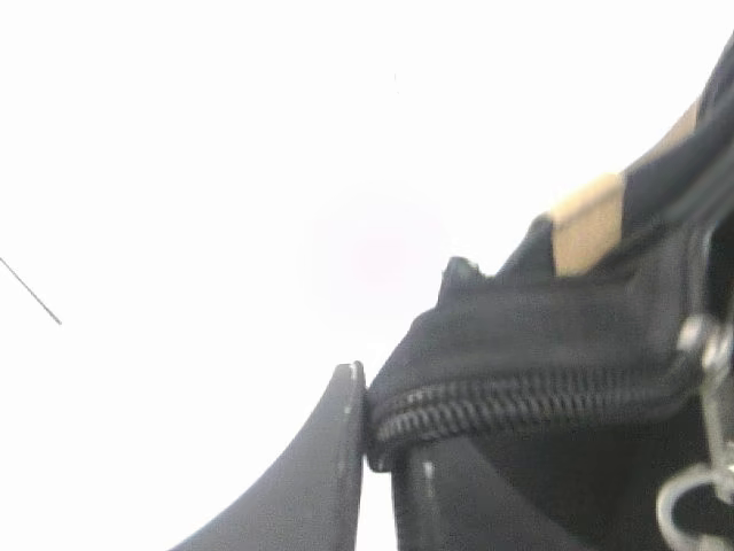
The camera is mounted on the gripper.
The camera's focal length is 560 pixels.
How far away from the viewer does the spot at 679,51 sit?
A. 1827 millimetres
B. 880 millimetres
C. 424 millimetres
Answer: C
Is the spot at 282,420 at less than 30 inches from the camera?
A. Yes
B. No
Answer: A
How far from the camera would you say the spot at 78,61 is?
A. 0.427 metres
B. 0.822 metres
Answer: A
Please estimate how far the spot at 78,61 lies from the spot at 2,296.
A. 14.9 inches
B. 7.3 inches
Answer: B
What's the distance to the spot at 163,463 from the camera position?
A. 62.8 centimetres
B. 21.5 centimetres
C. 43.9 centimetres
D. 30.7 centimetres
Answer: D
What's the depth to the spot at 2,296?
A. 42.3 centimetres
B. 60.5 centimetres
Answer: A
